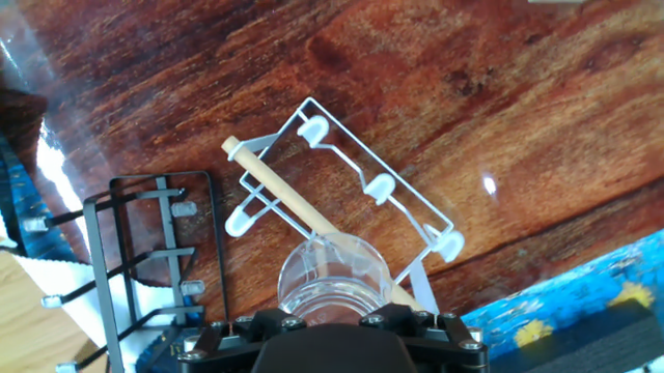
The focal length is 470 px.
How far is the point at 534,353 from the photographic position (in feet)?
1.895

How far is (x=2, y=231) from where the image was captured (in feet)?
1.890

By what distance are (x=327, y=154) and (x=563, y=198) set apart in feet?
0.953

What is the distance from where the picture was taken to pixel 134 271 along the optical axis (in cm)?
61.1

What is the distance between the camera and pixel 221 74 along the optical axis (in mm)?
560

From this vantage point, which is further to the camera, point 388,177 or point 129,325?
point 129,325

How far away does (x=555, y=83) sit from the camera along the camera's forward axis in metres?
0.544

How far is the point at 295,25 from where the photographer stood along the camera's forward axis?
54.6 centimetres

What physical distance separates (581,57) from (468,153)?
16.4cm

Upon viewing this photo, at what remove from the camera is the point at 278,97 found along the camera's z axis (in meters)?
0.562

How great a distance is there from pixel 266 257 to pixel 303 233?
6.0 cm

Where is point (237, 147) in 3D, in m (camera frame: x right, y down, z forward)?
(-0.081, -0.037, 0.381)

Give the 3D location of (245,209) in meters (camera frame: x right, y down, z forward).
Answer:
(-0.114, 0.021, 0.588)

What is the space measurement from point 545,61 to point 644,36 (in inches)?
4.46

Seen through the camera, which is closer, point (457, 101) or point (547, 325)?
point (457, 101)

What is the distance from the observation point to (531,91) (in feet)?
1.795

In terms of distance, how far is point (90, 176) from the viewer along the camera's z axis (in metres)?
0.591

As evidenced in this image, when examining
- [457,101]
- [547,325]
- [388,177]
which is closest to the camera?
[388,177]

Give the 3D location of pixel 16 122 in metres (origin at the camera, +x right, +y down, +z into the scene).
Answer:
(-0.399, -0.088, 0.584)

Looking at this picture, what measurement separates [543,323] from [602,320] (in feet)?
0.221

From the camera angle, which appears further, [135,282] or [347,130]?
[135,282]

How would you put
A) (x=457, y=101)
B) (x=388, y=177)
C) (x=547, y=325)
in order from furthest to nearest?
1. (x=547, y=325)
2. (x=457, y=101)
3. (x=388, y=177)

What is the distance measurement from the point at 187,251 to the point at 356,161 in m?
0.242
